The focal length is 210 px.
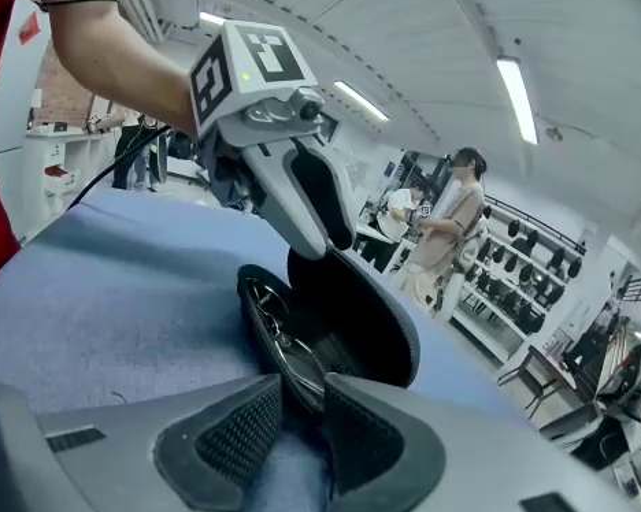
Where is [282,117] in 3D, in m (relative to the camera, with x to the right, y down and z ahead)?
(-0.027, -0.108, 0.143)

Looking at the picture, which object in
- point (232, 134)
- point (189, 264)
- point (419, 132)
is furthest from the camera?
point (419, 132)

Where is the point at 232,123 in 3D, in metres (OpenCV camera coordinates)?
(-0.060, -0.094, 0.125)

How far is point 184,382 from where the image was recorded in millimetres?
109

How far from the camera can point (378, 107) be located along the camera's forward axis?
3484 millimetres

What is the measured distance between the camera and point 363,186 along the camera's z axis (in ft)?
18.94

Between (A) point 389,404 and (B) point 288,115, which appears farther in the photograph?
(B) point 288,115

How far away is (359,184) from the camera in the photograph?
223.76 inches

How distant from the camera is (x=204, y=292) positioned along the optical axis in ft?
0.66

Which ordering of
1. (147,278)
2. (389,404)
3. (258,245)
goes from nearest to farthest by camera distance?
(389,404)
(147,278)
(258,245)

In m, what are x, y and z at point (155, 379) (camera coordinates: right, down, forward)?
(-0.110, 0.082, 0.099)

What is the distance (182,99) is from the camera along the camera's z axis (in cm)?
14.2

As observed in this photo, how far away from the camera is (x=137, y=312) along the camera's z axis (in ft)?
0.44

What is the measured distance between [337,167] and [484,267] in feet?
11.63

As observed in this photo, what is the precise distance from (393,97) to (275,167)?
4391mm

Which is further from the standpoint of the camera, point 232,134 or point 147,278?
point 147,278

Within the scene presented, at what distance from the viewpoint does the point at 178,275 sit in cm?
20.3

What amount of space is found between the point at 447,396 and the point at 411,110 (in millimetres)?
4552

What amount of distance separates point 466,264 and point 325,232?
1608 mm

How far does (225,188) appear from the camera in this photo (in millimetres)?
189

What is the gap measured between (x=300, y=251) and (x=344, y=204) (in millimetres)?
68

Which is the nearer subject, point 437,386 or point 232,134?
point 232,134

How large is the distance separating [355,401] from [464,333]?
12.405 feet
